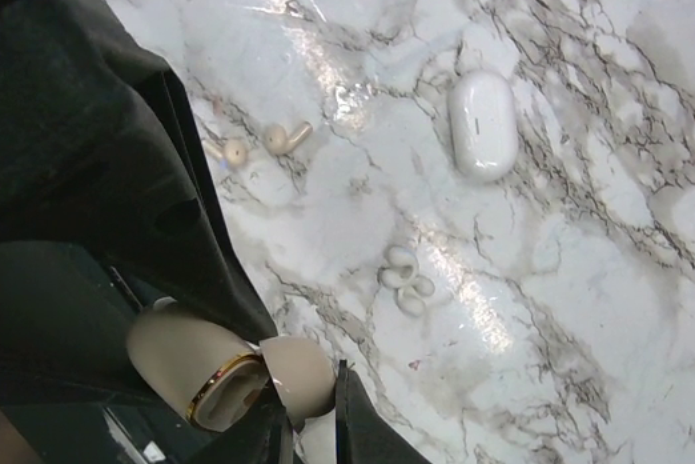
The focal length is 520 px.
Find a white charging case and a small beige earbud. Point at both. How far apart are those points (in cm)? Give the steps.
White charging case: pixel (483, 124), depth ≈ 32.1 cm
Small beige earbud: pixel (278, 144), depth ≈ 33.3 cm
Offset across the image ≈ 12.8 cm
Depth offset = 33.3 - 32.1 = 1.2 cm
Distance = √(offset across the image² + depth offset²) = √(12.8² + 1.2²) = 12.9 cm
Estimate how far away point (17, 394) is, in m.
0.106
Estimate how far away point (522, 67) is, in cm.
33.7
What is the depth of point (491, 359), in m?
0.376
